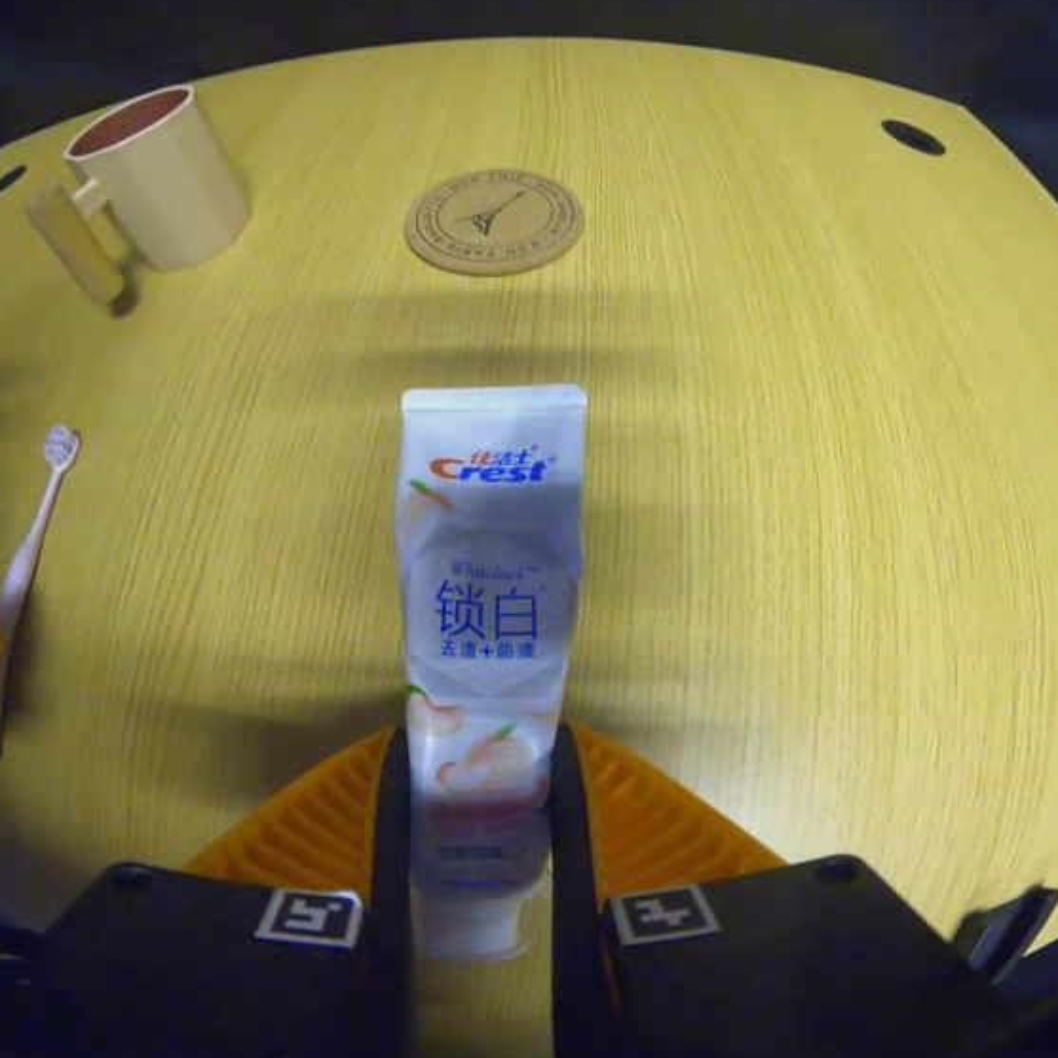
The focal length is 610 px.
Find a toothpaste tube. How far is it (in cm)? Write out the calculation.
Location: (491, 572)
Endpoints: (408, 668), (567, 673)
Size in the image = sqrt((567 - 408)^2 + (673 - 668)^2) = 159 px
Physical size ≈ 3.2 cm
Depth = focal length * physical size / size in the image = 610 * 3.2 / 159 = 12.3 cm
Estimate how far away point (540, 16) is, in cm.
37.8
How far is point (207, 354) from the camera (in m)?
0.266
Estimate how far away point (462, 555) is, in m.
0.117
